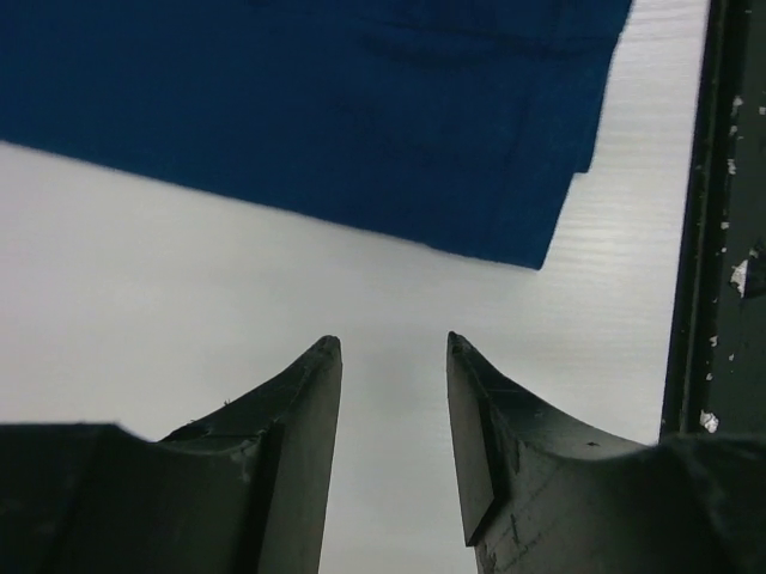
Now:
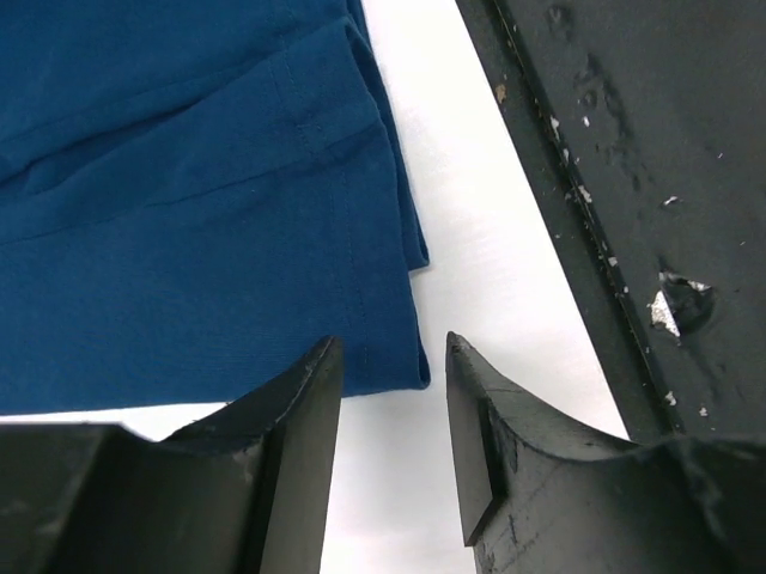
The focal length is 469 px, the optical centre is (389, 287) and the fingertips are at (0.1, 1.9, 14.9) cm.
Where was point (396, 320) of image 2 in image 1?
[546, 207]
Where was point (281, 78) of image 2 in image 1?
out of view
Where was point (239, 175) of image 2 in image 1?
[475, 26]
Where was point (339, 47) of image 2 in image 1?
out of view
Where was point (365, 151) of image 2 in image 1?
[588, 56]
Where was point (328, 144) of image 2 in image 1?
[569, 36]
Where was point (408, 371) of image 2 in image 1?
[533, 254]
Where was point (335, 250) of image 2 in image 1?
[522, 129]
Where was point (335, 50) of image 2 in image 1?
out of view
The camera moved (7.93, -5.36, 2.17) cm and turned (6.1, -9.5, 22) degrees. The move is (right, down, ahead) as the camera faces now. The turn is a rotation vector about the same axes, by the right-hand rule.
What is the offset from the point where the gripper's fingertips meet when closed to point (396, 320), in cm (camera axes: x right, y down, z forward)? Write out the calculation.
Match in image 1: (546, 207)
Lens distortion: small
With the camera's turn undone = (546, 207) rotated by (-6.1, 9.5, -22) degrees = (597, 183)
Parallax in x = 597 − 396 = 201 px
Pixels from centre = 597 − 389 = 208 px
Depth = (focal length × move right − pixels from centre × move ahead) / parallax = (469 × 7.93 − 208 × 2.17) / 201 = (3719.17 − 451.36) / 201 = 3267.81 / 201 = 16.3 cm
Right of the camera = (x − centre x) × depth / focal length = (396 − 389) × 16.3 / 469 = 0.2 cm
Down from the camera = (y − centre y) × depth / focal length = (320 − 287) × 16.3 / 469 = 1.1 cm
From the fingertips = (right, down, depth) − fingertips = (0.2, 1.1, 16.3) − (0.1, 1.9, 14.9) = (0.1, -0.8, 1.4) cm
Would closing now pinch that exact spot? maybe
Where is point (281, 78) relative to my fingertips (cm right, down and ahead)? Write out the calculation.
Match in image 1: out of view, so can't triangulate
Depth ≈ 15.2 cm
Right of the camera = (x − centre x) × depth / focal length = (281 − 389) × 15.2 / 469 = -3.5 cm
Down from the camera = (y − centre y) × depth / focal length = (78 − 287) × 15.2 / 469 = -6.8 cm
From the fingertips = (right, down, depth) − fingertips = (-3.5, -6.8, 15.2) − (0.1, 1.9, 14.9) = (-3.6, -8.7, 0.3) cm
Would closing now pinch that exact spot? no
